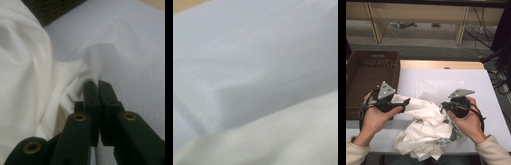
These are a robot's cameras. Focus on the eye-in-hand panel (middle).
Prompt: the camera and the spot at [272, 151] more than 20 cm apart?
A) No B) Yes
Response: B

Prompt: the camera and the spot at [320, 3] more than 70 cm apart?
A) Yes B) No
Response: B

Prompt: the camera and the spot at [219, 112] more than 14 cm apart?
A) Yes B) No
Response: A

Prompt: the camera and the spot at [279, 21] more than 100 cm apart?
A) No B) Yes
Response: A

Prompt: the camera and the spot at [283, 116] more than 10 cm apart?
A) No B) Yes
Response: B

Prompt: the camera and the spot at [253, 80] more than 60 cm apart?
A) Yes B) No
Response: B

